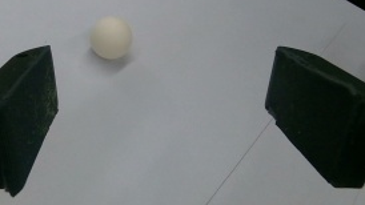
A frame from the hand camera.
To grasp the ball at pixel column 111, row 36, what opening width is needed? -> 39 mm
What is the distance between the camera and the ball at pixel column 111, row 36? -> 259 mm
